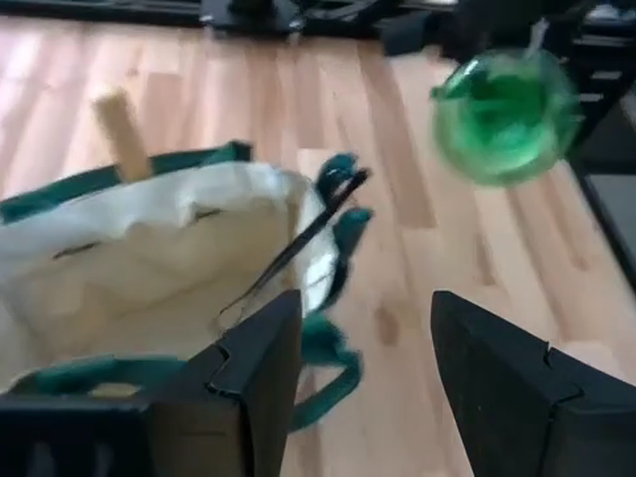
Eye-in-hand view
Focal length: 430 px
> nearer the camera? the surface at 186,216 or the surface at 107,58
Answer in a sentence.
Between the surface at 186,216 and the surface at 107,58, the one closer to the camera is the surface at 186,216.
> Calculate the distance from the surface at 619,176 to the surface at 20,178. (Unit: mm) No need to be exact. Answer in a sentence.
The segment joining the surface at 619,176 and the surface at 20,178 has a length of 2081 mm.
> Measure the surface at 186,216 to the surface at 180,247, straight line. (Unit: mm) No need to be exact. Answer in a sentence.
A straight line from the surface at 186,216 to the surface at 180,247 would be 28 mm long.
> Please tell me the depth of the surface at 20,178 as seen from the camera. (Unit: mm) No need to be exact. Answer in a sentence.
Seen from the camera, the surface at 20,178 lies at a depth of 397 mm.
> Say the depth of the surface at 180,247. (Unit: mm) No need to be exact. Answer in a sentence.
The distance from the camera to the surface at 180,247 is 276 mm.
